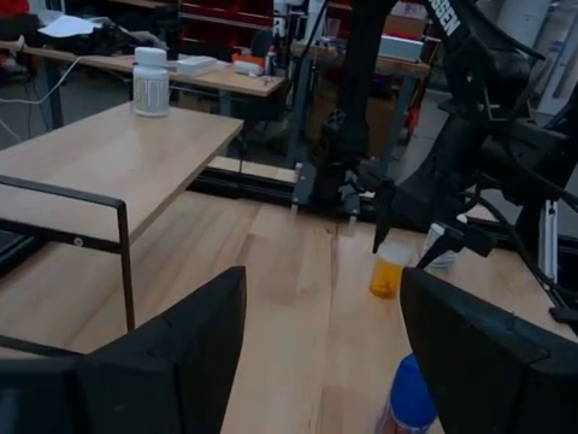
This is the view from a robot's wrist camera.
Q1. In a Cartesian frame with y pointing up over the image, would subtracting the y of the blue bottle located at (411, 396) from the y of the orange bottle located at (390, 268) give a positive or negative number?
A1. Positive.

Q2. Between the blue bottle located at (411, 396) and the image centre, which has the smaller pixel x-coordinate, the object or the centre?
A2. The centre.

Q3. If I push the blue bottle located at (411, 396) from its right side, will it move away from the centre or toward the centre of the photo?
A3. Toward the centre.

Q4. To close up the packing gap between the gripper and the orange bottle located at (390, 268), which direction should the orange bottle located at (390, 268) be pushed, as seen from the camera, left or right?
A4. Left.

